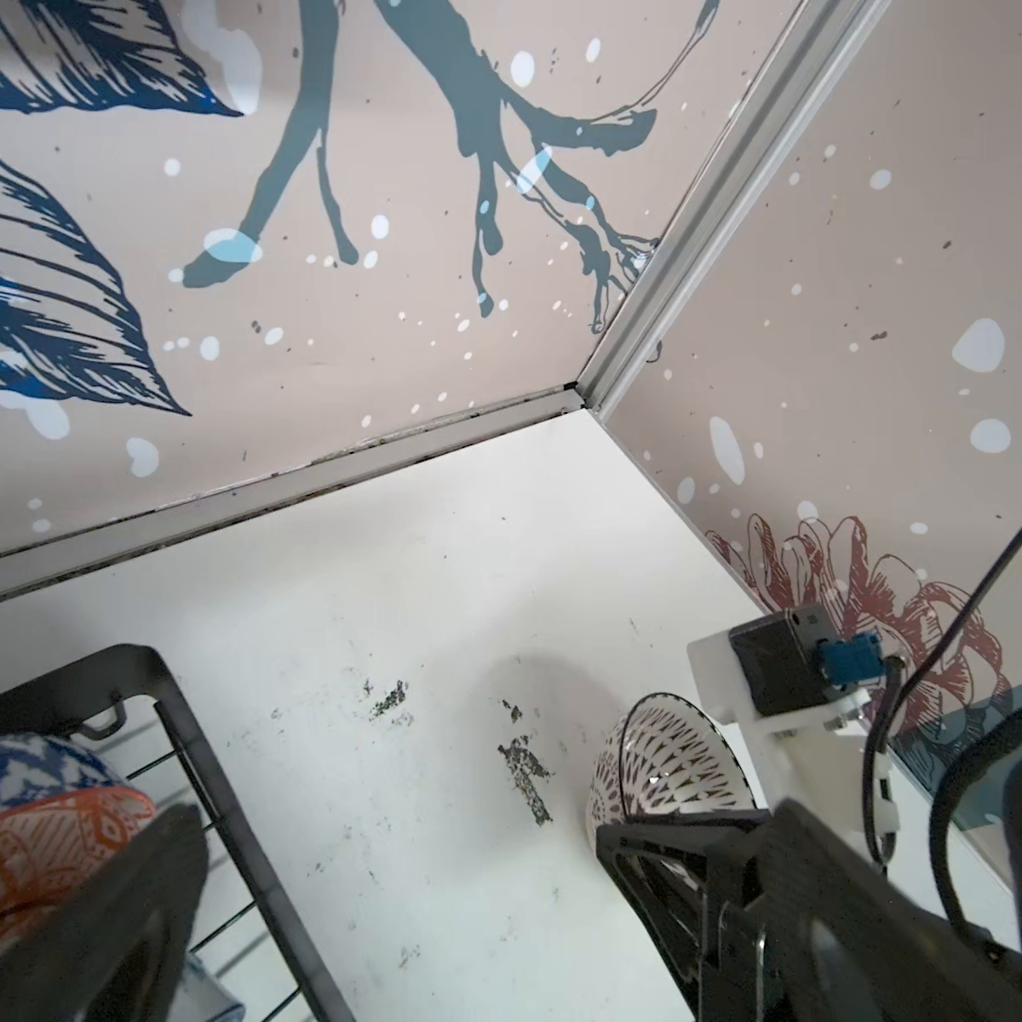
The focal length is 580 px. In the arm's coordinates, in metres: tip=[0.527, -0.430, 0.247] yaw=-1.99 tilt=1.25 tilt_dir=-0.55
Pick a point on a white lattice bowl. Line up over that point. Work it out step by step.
White lattice bowl: at (667, 764)
Where the gripper would land: (298, 979)
Gap right in the picture ≈ 0.184 m
Gap up in the picture ≈ 0.092 m
Picture right, in the arm's axes = (cos(yaw), sin(yaw)) = (cos(-1.99), sin(-1.99)) = (-0.407, -0.913)
Picture up, in the arm's axes = (-sin(yaw), cos(yaw)) = (0.913, -0.407)
Move = gap right * picture right + gap up * picture up = 0.184 * (-0.407, -0.913) + 0.092 * (0.913, -0.407) = (0.009, -0.205) m
New position = tip + move = (0.527, -0.430) + (0.009, -0.205) = (0.536, -0.635) m
Distance to move = sqrt(0.009^2 + (-0.205)^2) = 0.205 m
Already lined up (within 0.02 m)? 0.205 >= 0.02, so no
